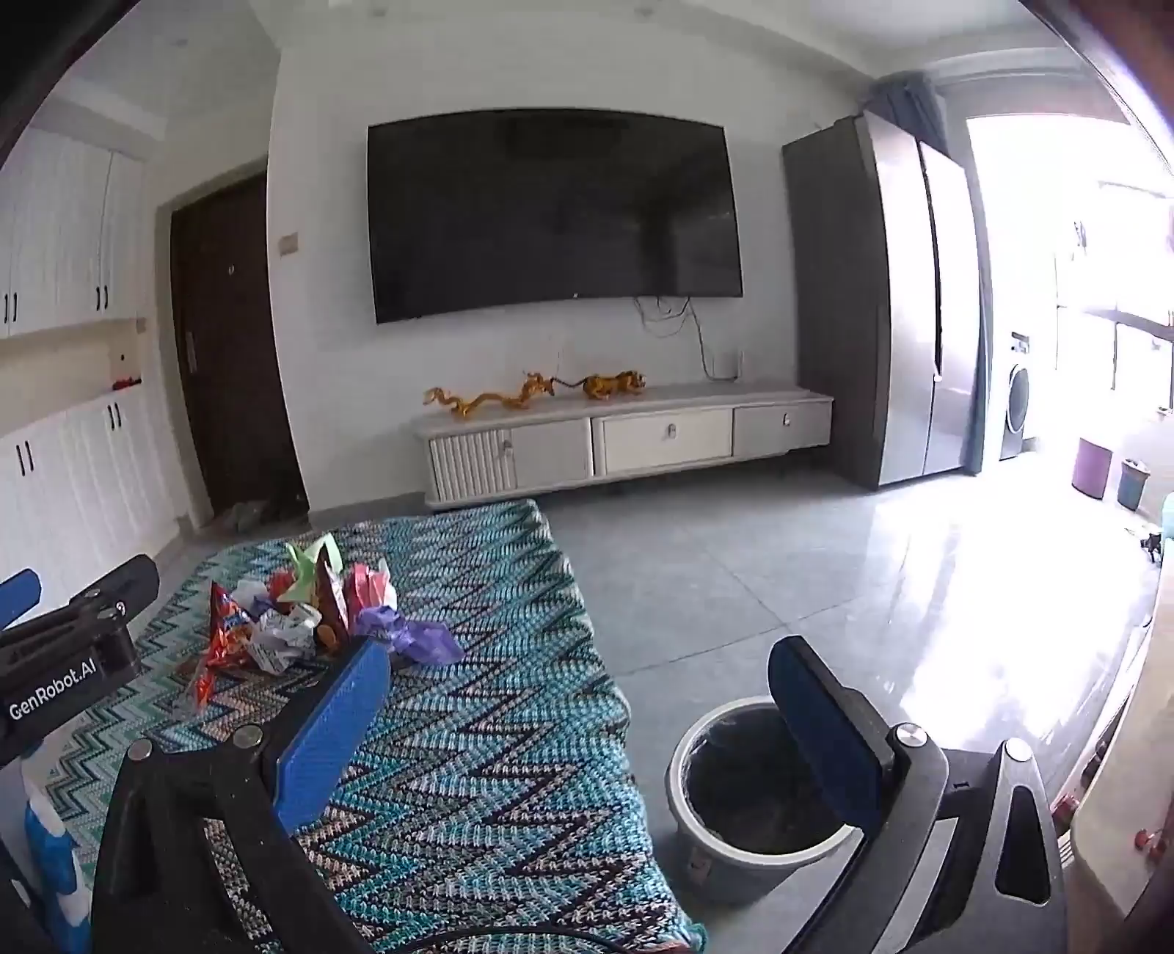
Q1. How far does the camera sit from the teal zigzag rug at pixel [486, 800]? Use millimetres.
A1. Around 231 millimetres.

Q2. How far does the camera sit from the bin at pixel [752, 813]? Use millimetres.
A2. Around 512 millimetres.

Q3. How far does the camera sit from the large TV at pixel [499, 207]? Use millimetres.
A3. Around 1436 millimetres.

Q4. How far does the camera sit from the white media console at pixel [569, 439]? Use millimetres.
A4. Around 1632 millimetres.

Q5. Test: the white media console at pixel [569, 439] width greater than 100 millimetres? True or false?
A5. True.

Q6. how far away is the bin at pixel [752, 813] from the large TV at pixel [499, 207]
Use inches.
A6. I'd say 76.2 inches.

